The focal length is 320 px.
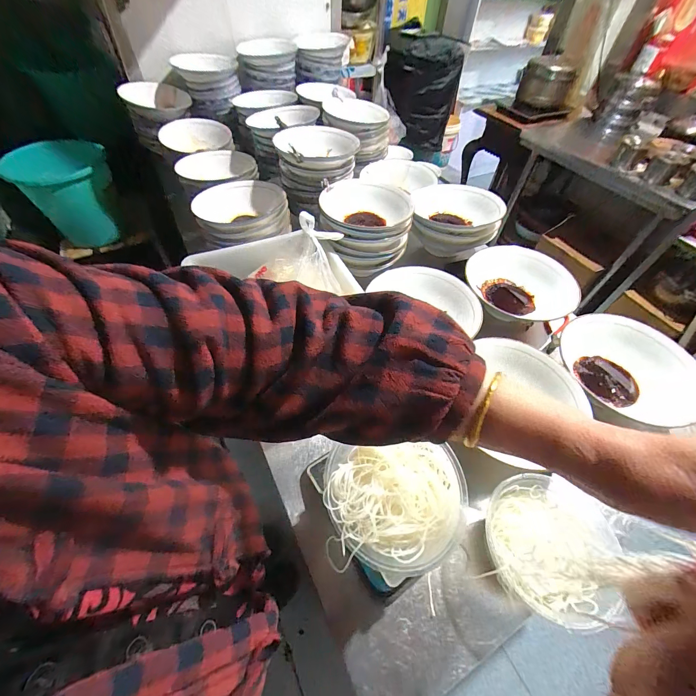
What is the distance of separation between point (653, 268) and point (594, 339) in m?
0.988

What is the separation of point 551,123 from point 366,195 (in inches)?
56.65

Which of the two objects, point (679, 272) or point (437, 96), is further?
point (437, 96)

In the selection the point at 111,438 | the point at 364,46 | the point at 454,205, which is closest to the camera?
the point at 111,438

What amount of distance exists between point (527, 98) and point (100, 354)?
2.012 m

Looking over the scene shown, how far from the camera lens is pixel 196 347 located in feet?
0.602

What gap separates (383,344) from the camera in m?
0.205

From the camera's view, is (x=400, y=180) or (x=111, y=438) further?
(x=400, y=180)

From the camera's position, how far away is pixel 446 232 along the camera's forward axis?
30.88 inches

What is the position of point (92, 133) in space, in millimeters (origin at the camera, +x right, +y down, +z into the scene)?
(-1012, -850, 1252)

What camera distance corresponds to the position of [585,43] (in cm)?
147.5

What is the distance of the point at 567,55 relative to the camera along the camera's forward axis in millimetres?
1538

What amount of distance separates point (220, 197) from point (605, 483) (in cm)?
96.9

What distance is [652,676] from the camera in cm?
17.4

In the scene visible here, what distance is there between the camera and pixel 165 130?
3.360 feet

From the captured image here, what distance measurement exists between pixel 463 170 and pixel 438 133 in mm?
313

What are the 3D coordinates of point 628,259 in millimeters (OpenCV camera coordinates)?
(1200, -377, 1349)

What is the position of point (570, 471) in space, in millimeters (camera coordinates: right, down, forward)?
(134, 74, 189)

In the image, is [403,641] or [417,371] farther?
[403,641]

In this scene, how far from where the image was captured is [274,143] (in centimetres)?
87.4

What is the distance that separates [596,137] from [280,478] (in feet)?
6.544

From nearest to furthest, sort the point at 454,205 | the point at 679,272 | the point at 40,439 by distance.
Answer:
the point at 40,439, the point at 454,205, the point at 679,272

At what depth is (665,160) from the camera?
1164mm
